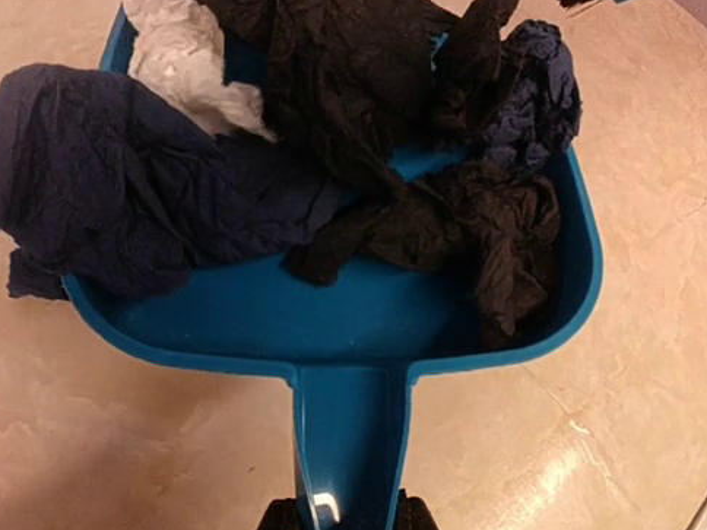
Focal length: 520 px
**how about the spot at (479,186), is it farther than 8 cm from the camera
Answer yes or no.**
Yes

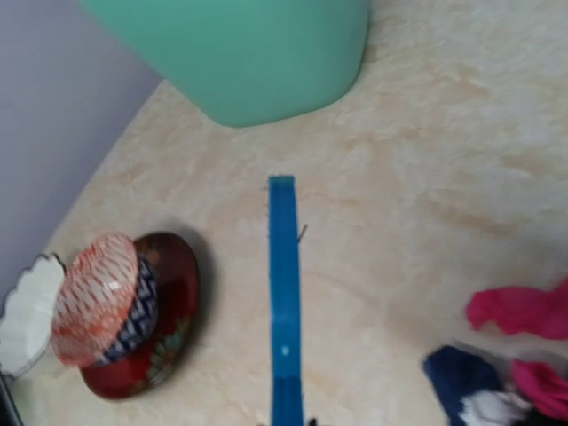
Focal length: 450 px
**how about the spot at (501,341), is it farther than 12 cm from the camera
Answer yes or no.**
Yes

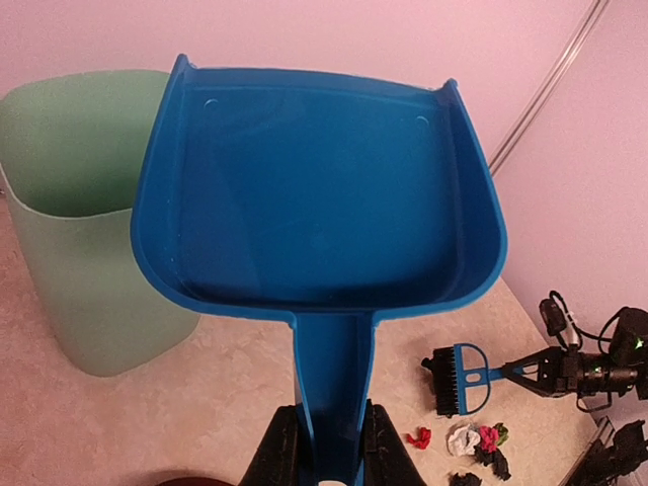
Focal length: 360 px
**how about the spot at (428,293), is it farther than 5 cm from the camera
Answer yes or no.**
Yes

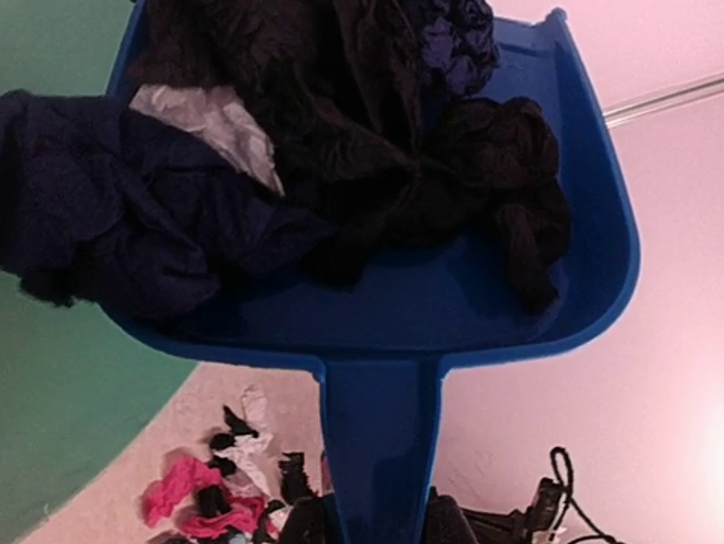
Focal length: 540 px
**how about the spot at (85,194), is it farther than 5.9 cm from the camera
Answer yes or no.**
Yes

